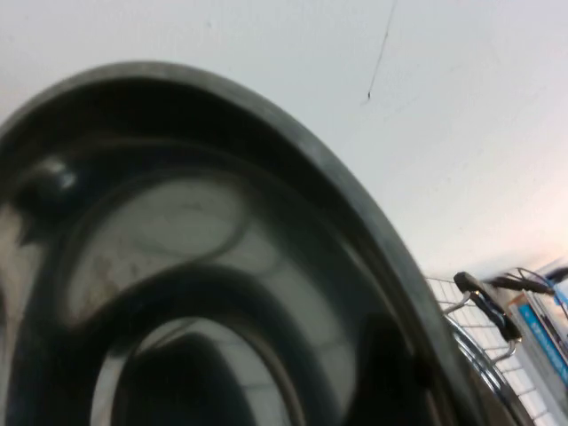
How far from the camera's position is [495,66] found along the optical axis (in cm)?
36.7

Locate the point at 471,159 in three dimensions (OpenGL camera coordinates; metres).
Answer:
(0.177, 0.057, -0.499)

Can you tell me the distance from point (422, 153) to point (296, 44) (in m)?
0.202

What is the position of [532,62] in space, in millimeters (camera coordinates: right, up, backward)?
(176, 110, -377)

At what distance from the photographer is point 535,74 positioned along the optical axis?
1.289 ft

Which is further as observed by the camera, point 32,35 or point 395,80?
point 395,80

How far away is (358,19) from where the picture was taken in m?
0.285

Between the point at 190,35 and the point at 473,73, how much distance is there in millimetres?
202

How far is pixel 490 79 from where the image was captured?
38.1 cm

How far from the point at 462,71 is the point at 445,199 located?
0.228 meters

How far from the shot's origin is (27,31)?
0.241 m

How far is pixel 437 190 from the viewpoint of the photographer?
0.541 meters

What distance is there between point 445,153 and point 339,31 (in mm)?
216

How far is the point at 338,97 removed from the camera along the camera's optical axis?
0.347m

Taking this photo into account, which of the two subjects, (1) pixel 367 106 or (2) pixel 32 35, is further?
(1) pixel 367 106

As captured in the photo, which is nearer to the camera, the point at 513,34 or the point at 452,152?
the point at 513,34

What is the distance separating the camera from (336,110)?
0.360 metres
